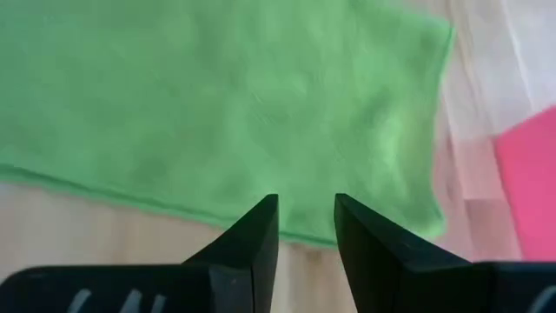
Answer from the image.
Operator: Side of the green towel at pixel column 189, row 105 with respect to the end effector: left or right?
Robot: Left.
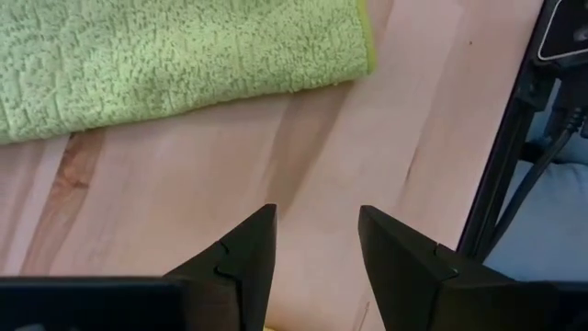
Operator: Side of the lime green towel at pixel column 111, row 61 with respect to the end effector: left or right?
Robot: Left.
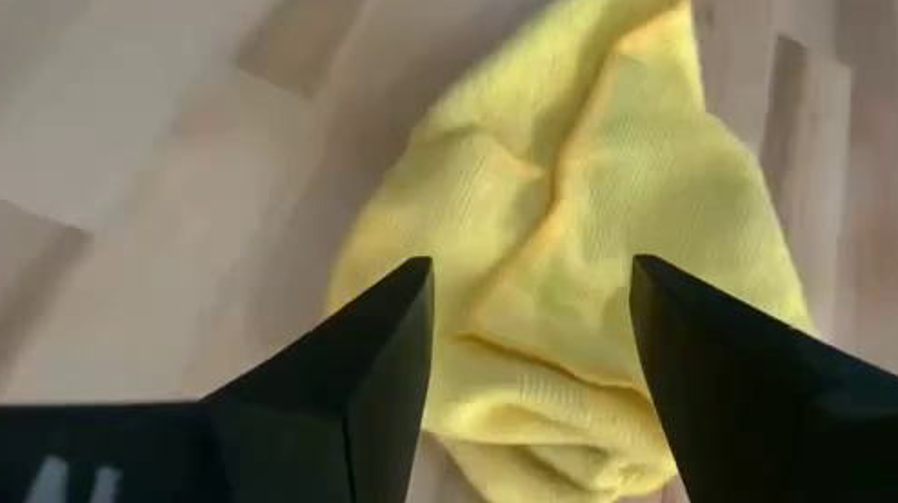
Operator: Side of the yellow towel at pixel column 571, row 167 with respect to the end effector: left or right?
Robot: Right.
